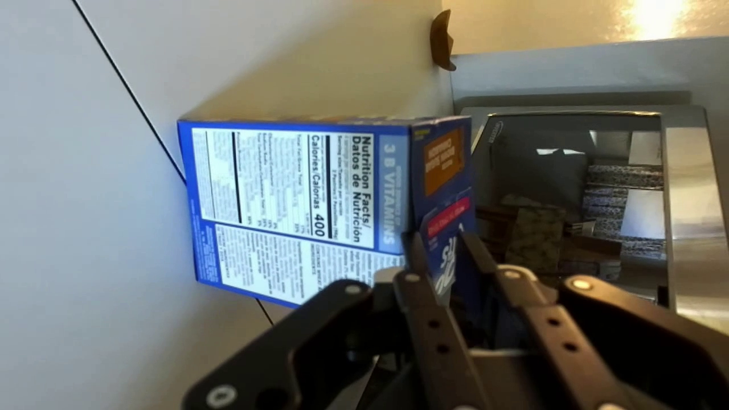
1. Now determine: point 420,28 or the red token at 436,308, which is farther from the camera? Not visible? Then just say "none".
none
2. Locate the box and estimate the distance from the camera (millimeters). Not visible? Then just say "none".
296,193, 196 millimetres
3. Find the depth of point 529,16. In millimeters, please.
589
